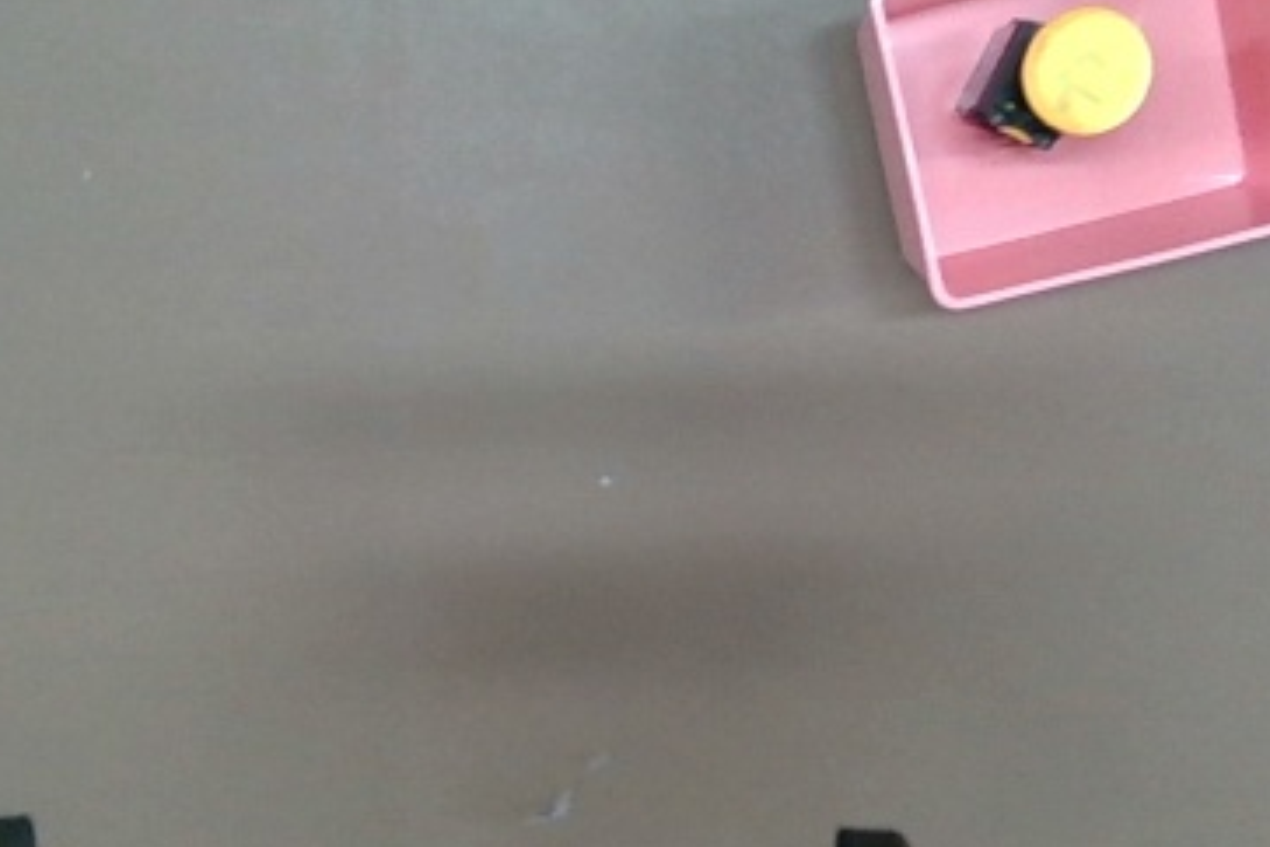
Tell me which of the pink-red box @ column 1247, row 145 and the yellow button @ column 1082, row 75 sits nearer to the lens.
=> The yellow button.
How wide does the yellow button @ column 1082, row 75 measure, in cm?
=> Roughly 3.8 cm.
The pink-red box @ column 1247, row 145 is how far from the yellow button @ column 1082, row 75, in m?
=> Roughly 0.121 m.
